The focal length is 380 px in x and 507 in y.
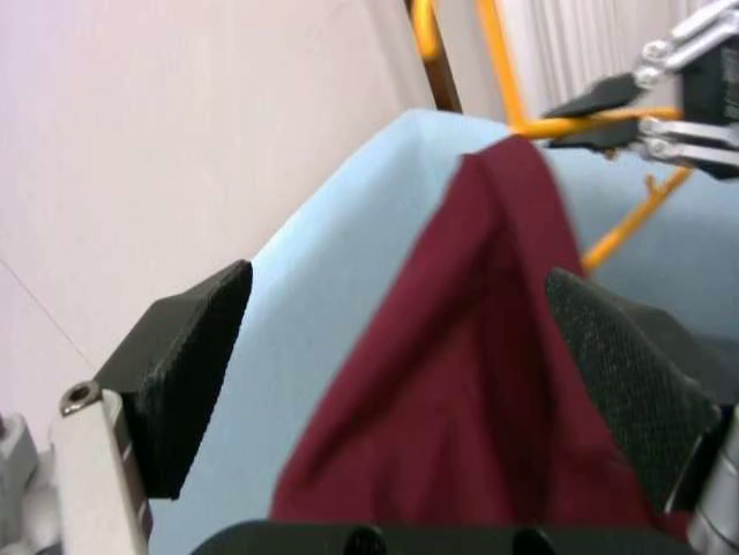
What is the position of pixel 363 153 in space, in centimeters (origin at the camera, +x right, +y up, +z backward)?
(-0.5, 18.5, -72.5)

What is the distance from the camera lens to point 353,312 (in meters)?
0.638

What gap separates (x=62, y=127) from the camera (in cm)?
50.5

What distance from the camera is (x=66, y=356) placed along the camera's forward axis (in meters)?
0.515

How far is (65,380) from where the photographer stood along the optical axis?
0.517 m

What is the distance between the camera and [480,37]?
108.9cm

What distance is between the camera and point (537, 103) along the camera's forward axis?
3.513 feet

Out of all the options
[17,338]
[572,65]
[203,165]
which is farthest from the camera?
[572,65]

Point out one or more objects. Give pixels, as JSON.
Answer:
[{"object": "red cloth", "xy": [462, 380]}]

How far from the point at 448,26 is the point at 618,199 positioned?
65.2 centimetres

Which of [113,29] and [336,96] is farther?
[336,96]

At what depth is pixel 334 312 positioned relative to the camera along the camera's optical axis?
0.617 m

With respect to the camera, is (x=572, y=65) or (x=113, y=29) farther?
(x=572, y=65)

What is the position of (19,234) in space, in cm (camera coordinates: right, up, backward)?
(-45.1, 4.5, -48.1)

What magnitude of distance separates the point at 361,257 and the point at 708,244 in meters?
0.485

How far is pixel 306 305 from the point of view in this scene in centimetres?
59.0

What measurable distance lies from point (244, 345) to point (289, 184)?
0.279 meters

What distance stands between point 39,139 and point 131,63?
14.5 centimetres
